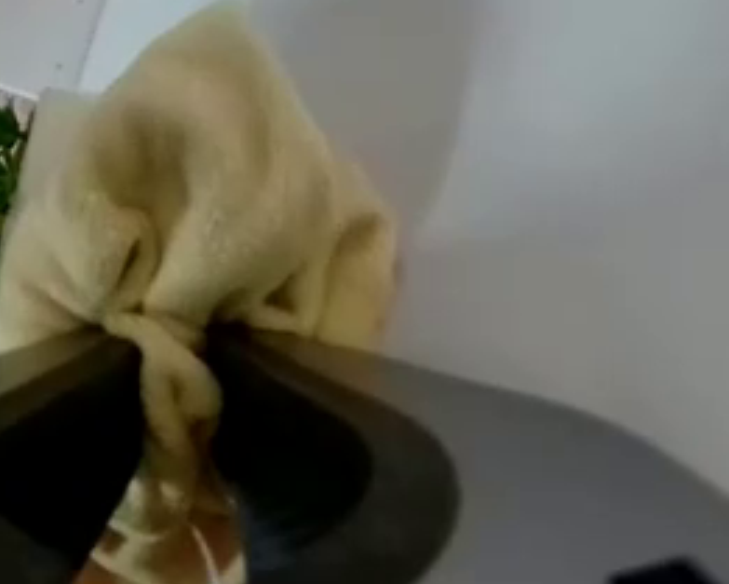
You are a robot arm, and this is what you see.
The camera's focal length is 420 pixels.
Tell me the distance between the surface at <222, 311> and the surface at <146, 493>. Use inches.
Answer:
Approx. 2 in
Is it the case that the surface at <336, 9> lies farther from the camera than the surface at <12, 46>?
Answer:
No
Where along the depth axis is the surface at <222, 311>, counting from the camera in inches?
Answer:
Approx. 4 in
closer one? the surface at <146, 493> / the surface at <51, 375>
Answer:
The surface at <51, 375>
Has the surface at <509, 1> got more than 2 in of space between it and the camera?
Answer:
Yes
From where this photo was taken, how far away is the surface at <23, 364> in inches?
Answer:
Approx. 3 in
